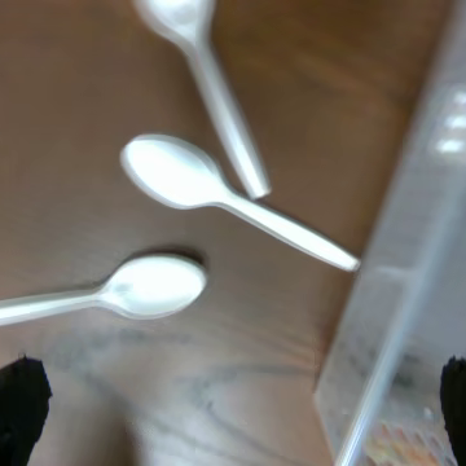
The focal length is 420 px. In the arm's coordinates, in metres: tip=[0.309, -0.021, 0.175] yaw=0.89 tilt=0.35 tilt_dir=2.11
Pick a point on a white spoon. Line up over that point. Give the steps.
White spoon: at (177, 23)
Going straight down, the gripper lands at: (203, 248)
Offset right in the image ~ -0.016 m
Offset up in the image ~ 0.139 m
Image right, in the arm's axes = (cos(yaw), sin(yaw)) = (cos(0.89), sin(0.89)) = (0.629, 0.777)
Image up, in the arm's axes = (-sin(yaw), cos(yaw)) = (-0.777, 0.629)
Move = offset right * image right + offset up * image up = -0.016 * (0.629, 0.777) + 0.139 * (-0.777, 0.629) = (-0.118, 0.075) m
New position = tip + move = (0.309, -0.021) + (-0.118, 0.075) = (0.191, 0.054) m
Distance to move = sqrt((-0.118)**2 + 0.075**2) = 0.140 m
Lined up already (within 0.02 m)? 0.140 >= 0.02, so no
